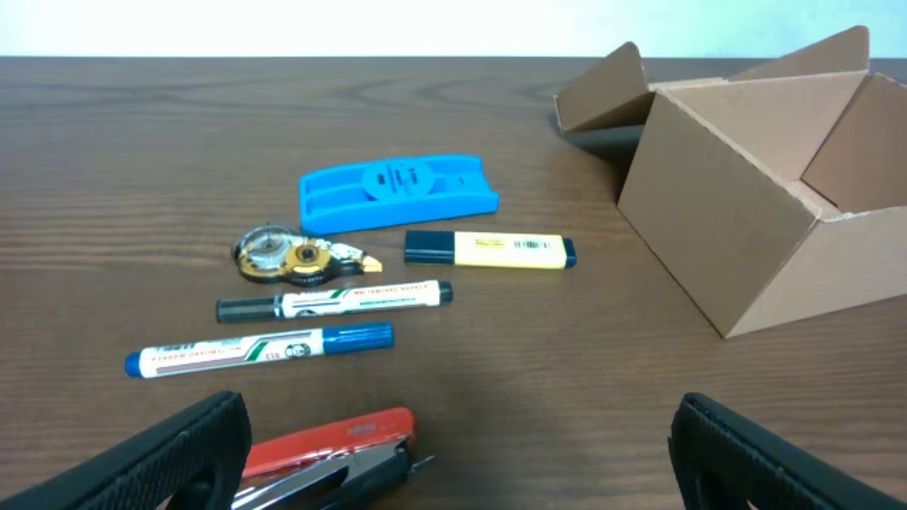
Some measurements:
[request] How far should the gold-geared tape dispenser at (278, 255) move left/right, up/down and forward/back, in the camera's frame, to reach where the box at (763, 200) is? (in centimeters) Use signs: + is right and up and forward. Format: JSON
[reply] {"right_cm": 27.4, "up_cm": 2.8, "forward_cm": -6.6}
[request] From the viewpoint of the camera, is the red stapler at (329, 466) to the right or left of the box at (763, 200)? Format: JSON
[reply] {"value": "left"}
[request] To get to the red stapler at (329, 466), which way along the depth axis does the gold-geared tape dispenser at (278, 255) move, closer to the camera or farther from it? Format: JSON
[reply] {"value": "closer"}
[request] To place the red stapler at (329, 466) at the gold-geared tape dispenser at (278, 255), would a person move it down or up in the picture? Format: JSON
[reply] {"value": "up"}
